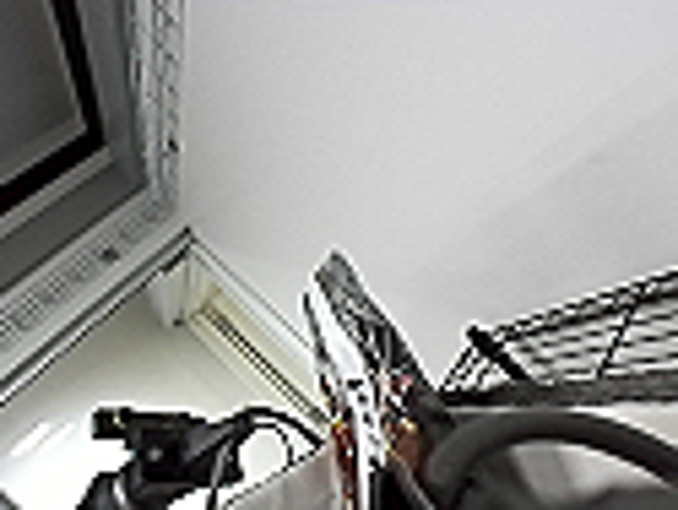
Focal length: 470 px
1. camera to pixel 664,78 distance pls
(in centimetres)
43.0
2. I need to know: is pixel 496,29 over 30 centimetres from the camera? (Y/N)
Y
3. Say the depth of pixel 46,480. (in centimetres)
257.4
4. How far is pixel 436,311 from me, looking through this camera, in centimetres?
95.2
